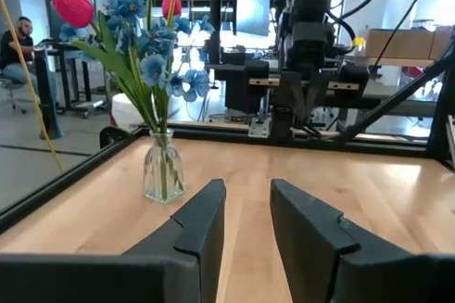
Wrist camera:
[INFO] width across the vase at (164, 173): 6.3 centimeters
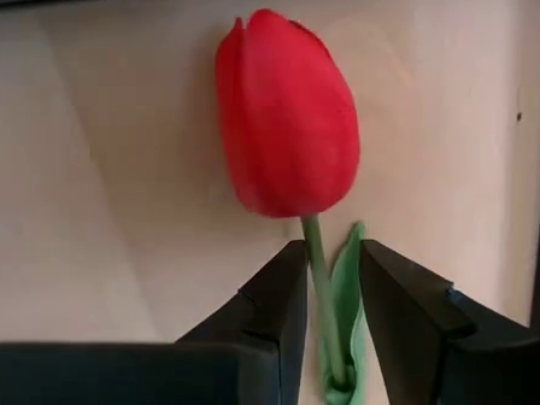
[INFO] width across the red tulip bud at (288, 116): 3.0 centimeters
